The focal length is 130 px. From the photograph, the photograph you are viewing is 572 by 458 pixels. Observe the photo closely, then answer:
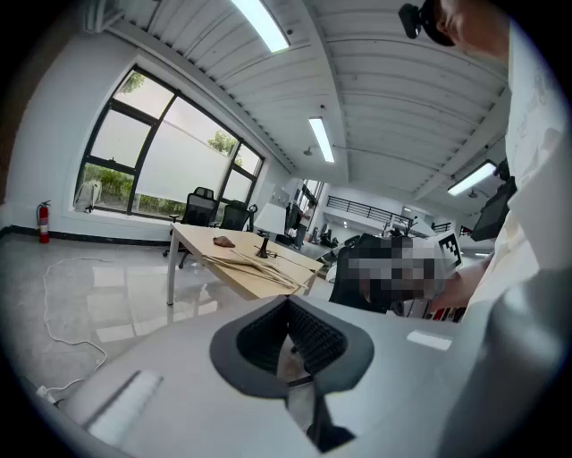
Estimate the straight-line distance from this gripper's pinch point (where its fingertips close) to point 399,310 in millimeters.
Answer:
205

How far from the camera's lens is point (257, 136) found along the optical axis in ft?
8.864

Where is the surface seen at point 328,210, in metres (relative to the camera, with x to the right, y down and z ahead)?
(1.583, -0.676, 4.810)

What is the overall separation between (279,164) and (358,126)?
8.277ft

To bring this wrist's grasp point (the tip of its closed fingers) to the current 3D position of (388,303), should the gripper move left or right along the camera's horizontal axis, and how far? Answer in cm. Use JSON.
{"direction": "right", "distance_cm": 17.6}

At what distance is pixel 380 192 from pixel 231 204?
12.731 ft

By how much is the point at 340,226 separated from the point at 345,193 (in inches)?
48.49

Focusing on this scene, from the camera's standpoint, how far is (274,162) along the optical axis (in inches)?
143.07

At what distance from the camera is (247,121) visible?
7.488 ft

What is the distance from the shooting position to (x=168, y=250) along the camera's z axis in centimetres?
169.2

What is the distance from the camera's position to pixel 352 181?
3.642 meters

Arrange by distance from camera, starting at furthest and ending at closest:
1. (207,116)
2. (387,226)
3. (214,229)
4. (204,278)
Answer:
(387,226) → (207,116) → (204,278) → (214,229)

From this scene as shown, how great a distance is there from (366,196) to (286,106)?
406.5cm

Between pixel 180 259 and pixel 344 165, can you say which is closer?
pixel 180 259

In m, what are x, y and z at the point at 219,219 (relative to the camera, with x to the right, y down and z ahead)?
(-1.601, -0.227, 3.065)

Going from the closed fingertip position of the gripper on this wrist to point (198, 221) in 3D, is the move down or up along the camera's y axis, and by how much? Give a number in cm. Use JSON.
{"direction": "up", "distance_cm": 17.7}

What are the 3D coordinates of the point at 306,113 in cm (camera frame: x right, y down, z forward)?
(35.2, -198.2, 186.9)

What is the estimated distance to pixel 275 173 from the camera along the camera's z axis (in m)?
3.836

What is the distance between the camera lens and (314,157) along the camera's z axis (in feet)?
10.967

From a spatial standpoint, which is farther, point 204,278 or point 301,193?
point 301,193

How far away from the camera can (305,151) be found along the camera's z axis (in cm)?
254.2

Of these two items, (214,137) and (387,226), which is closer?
(214,137)

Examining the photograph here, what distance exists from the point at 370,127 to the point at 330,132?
2.393 feet

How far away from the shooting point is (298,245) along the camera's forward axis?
4.417 metres

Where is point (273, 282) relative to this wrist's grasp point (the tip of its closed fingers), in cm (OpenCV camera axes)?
(-6.5, 19.0, 47.8)

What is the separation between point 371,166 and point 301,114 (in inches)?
79.64

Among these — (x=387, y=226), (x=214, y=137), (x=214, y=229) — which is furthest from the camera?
(x=387, y=226)
